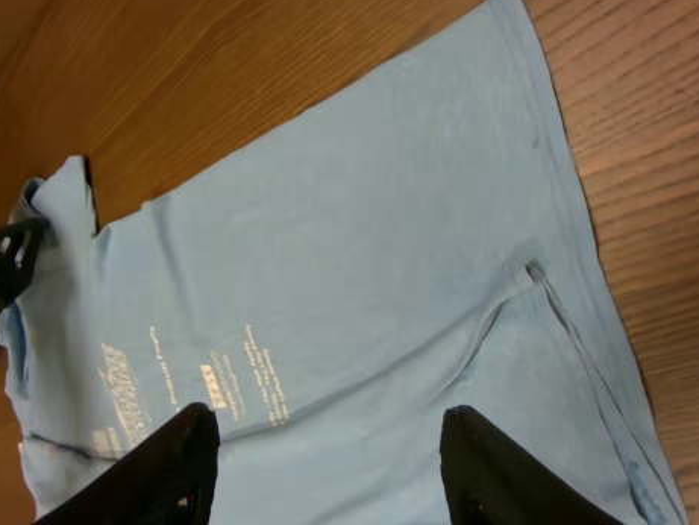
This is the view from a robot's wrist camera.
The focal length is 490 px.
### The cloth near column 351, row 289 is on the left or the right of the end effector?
right

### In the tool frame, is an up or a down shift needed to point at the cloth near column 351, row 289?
down

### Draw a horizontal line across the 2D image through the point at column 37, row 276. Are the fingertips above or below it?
below

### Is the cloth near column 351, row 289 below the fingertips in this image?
no

